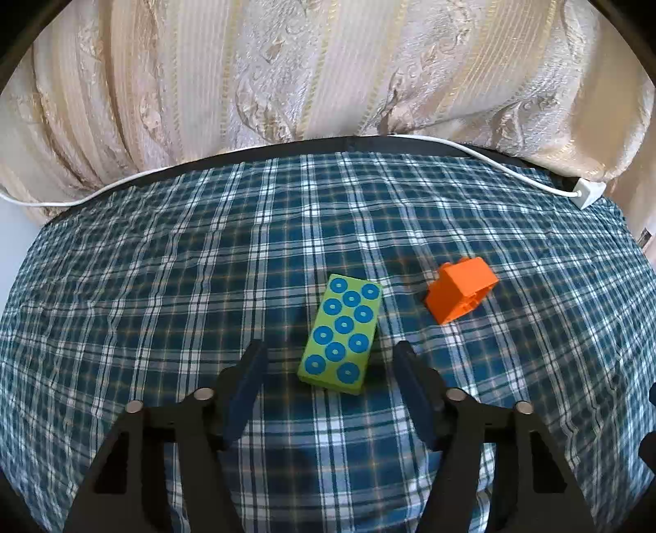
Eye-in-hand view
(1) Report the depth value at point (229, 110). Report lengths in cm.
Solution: ~22.3 cm
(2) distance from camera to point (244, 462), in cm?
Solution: ~9.2 cm
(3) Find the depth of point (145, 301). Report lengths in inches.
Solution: ~5.7 in
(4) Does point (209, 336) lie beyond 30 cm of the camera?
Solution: no
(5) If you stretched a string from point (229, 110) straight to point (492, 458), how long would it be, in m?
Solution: ~0.372 m
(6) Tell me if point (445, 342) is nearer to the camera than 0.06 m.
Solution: no
